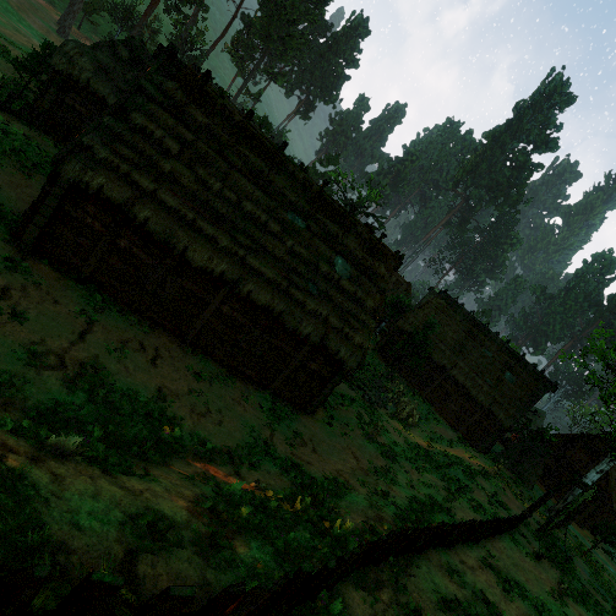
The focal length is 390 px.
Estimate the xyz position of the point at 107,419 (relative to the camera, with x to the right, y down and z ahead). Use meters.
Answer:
(-4.82, 2.75, 9.74)

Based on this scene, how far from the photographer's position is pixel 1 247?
12857 mm

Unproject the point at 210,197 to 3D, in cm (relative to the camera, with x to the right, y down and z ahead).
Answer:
(-340, -383, 1463)

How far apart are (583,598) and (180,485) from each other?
59.9ft

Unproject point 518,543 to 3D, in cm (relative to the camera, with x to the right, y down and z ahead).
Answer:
(911, 1018, 1545)

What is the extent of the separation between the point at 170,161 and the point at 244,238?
3.44m

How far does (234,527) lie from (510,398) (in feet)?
93.6

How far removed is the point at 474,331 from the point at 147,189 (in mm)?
28531

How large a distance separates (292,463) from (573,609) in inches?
487

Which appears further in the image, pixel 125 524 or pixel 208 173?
pixel 208 173

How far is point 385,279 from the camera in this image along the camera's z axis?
18.6 m

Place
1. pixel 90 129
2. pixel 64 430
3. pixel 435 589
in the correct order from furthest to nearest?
pixel 90 129, pixel 435 589, pixel 64 430

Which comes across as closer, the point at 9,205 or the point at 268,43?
the point at 9,205

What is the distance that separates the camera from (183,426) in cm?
1117

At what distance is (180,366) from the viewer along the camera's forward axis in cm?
1375

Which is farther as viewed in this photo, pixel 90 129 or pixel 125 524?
pixel 90 129

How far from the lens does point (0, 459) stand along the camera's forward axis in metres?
4.44

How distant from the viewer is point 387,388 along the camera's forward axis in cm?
2895

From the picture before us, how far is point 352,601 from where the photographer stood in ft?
22.6

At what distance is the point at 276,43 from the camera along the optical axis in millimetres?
71392

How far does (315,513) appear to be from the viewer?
9541 millimetres

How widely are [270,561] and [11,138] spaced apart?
65.3 ft

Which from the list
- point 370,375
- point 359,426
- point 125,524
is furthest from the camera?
point 370,375
